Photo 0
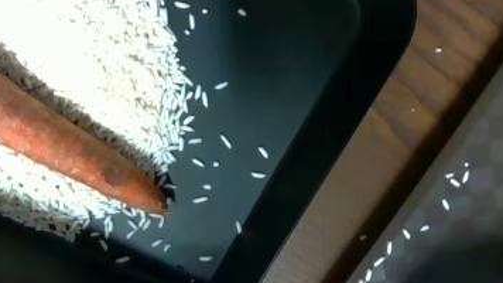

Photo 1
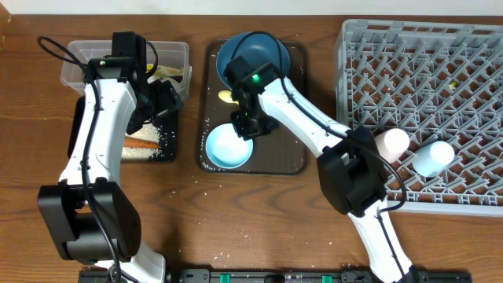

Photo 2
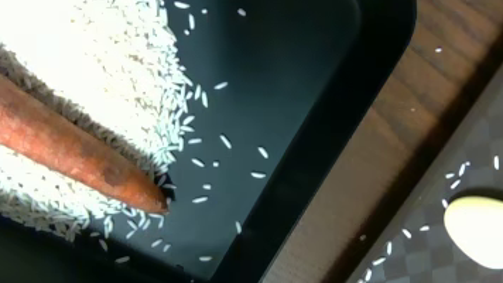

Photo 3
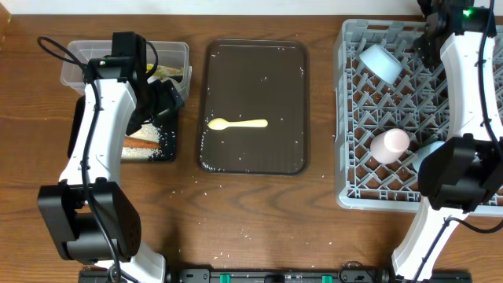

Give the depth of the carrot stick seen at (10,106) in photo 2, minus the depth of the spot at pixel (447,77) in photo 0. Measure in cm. -3.1 centimeters
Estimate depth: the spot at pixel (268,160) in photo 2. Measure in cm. around 21.8 centimeters
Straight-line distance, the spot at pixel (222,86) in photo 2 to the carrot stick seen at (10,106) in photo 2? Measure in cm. around 8.6 centimeters
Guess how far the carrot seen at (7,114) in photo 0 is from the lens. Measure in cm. around 18.5 centimeters
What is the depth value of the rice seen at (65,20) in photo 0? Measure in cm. around 19.9 centimeters
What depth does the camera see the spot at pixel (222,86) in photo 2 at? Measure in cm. around 20.9 centimeters
